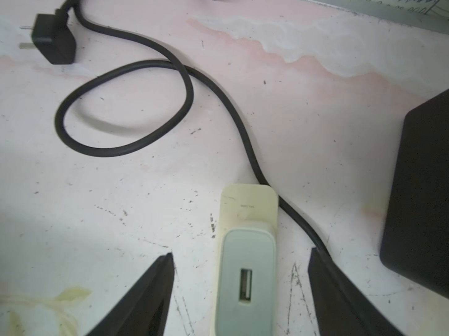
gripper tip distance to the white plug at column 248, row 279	0.3in
